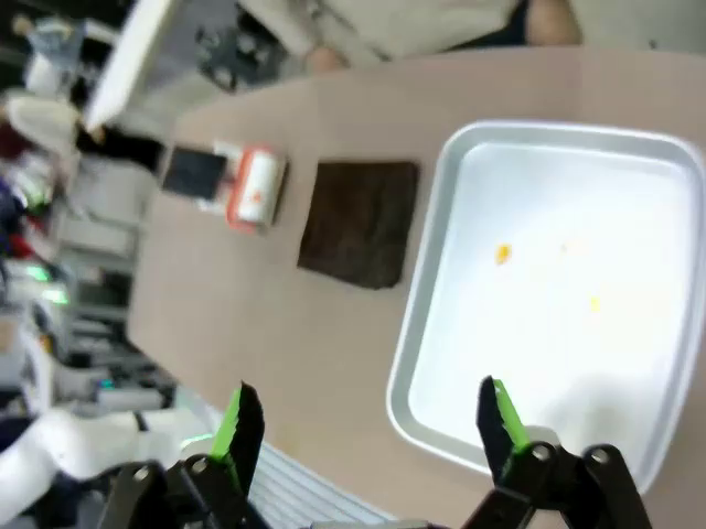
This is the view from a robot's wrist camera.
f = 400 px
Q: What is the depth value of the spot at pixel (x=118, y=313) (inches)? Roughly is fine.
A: approximately 82 in
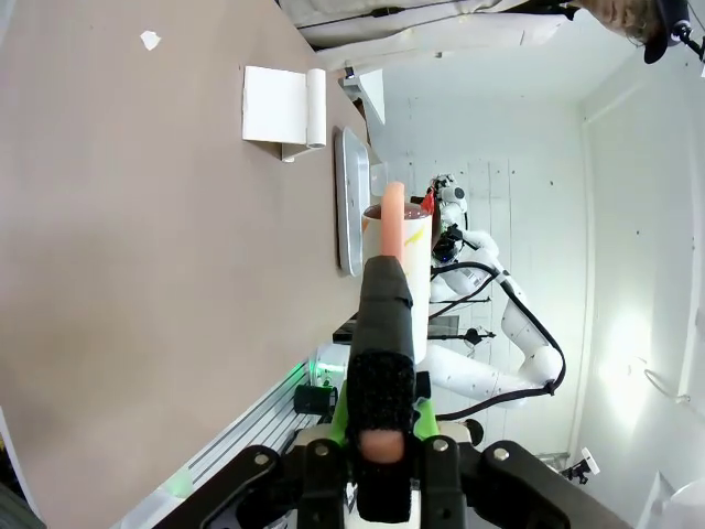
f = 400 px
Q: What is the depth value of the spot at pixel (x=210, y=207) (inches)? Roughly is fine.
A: approximately 16 in
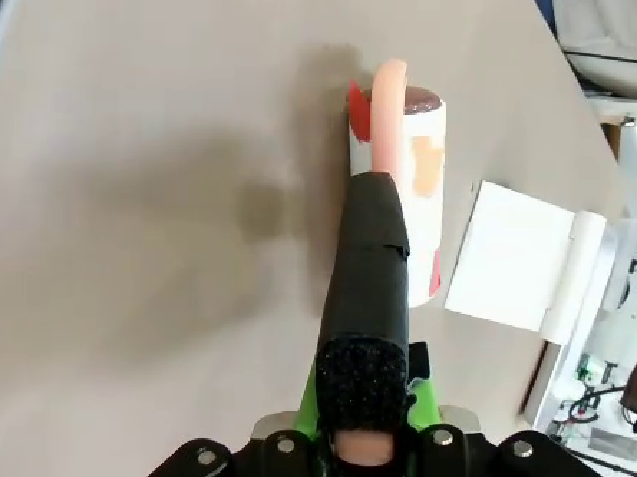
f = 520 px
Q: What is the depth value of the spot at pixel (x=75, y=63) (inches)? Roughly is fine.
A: approximately 6 in
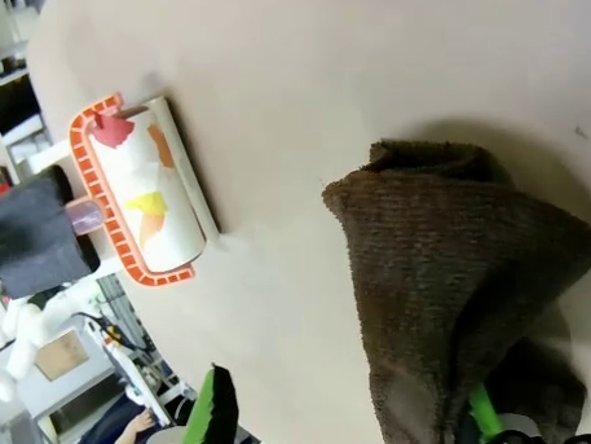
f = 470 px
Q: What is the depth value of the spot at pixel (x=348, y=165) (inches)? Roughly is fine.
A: approximately 8 in
